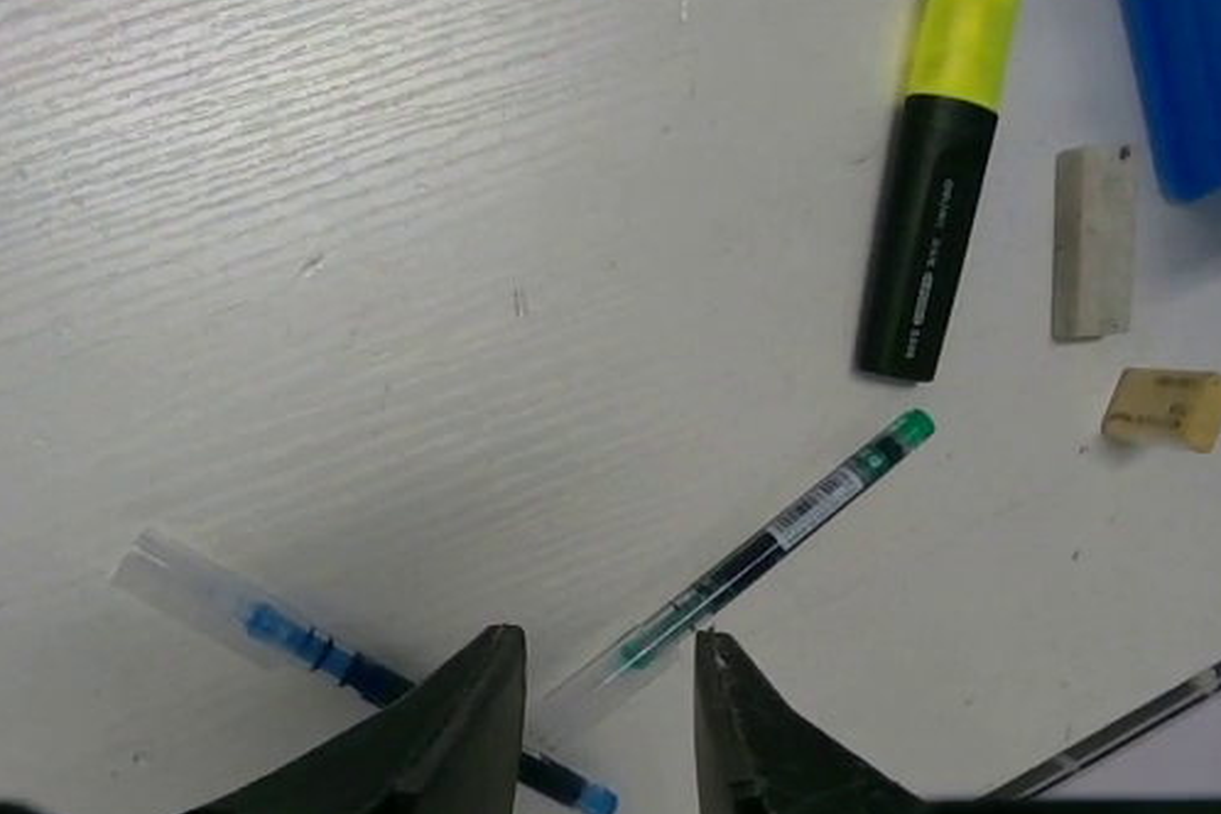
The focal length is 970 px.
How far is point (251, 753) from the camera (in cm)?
23.9
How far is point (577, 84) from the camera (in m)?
0.231
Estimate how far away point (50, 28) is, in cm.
19.4
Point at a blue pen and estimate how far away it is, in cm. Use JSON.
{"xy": [160, 570], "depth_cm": 22.2}
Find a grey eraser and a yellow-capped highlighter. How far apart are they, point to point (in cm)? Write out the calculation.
Grey eraser: at (1092, 243), depth ≈ 27.8 cm
Yellow-capped highlighter: at (945, 128), depth ≈ 24.9 cm
Difference in the image plane ≈ 5.6 cm
Depth difference = 27.8 - 24.9 = 2.9 cm
Total distance = √(difference in the image plane² + depth difference²) = √(5.6² + 2.9²) = 6.3 cm
